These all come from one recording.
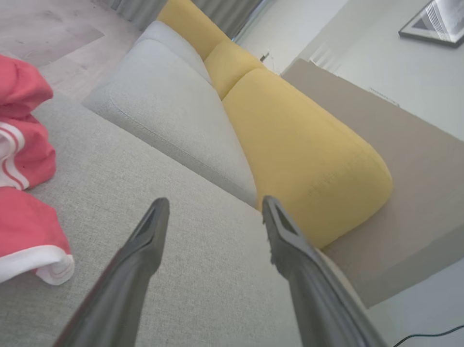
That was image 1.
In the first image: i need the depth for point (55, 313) 0.152m
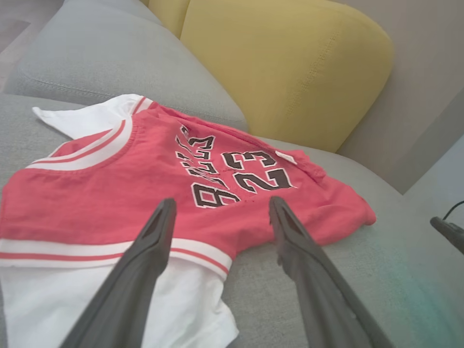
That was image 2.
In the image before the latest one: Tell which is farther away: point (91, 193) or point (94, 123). point (94, 123)
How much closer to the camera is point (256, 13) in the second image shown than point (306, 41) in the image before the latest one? 1.044m
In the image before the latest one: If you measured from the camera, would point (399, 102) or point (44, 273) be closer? point (44, 273)
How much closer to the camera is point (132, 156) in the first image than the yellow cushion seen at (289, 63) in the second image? 0.278m
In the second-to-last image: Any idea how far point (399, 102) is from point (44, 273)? 1.609m
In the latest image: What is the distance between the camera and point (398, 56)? 0.711m
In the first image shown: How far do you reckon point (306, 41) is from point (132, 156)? 1.894m
